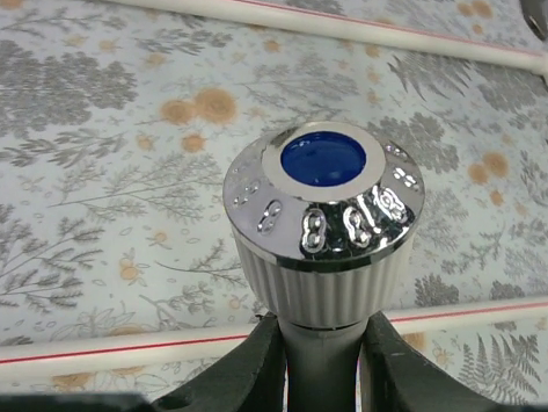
The ribbed knob at (322, 197) width?
around 3.6 centimeters
How far away from the viewer does the white pipe at (227, 7) sit?
around 51.6 centimeters
